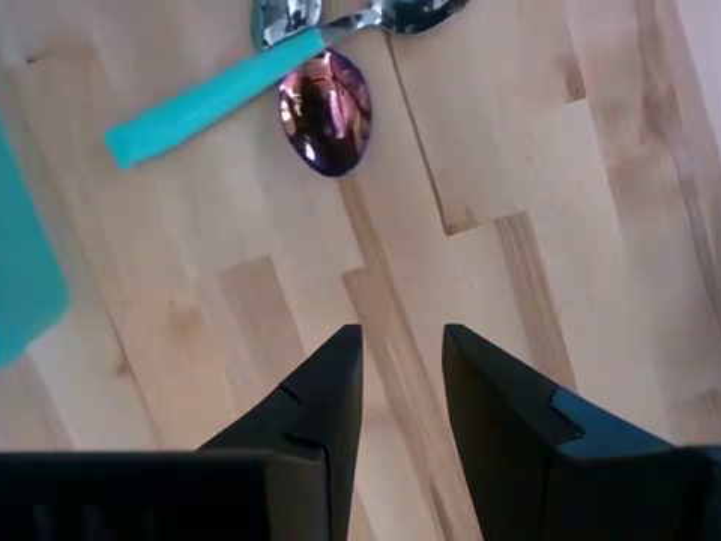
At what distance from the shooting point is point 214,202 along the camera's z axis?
0.243 m

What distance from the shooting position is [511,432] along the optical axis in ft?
0.232

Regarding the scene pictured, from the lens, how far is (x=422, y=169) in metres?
0.243

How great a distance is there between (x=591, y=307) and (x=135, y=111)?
249 mm

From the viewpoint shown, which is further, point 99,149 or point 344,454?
point 99,149

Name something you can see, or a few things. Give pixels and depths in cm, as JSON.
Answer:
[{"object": "purple spoon", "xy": [326, 111], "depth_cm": 22.4}]

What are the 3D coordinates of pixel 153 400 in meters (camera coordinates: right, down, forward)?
(-0.108, 0.068, 0.257)

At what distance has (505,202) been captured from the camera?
0.247 m

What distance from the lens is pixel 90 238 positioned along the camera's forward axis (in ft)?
0.801

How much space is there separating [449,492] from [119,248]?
0.217 metres

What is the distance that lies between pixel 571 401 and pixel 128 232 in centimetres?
23.0

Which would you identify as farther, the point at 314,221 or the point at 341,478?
the point at 314,221

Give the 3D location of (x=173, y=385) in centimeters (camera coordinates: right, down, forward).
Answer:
(-9.7, 6.0, 25.6)

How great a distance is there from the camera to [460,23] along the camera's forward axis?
0.767 feet

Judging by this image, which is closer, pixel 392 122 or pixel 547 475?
pixel 547 475

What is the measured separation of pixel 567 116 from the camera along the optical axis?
241 millimetres

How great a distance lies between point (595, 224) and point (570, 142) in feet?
0.145

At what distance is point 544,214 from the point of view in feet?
0.814
